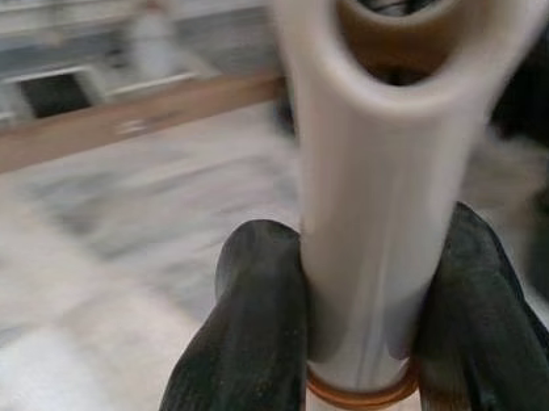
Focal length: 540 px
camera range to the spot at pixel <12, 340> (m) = 0.97
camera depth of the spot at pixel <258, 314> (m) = 0.07
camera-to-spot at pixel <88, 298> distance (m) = 1.04
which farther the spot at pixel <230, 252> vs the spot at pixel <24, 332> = spot at pixel <24, 332>
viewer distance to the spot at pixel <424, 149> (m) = 0.06
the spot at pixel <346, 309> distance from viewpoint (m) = 0.08
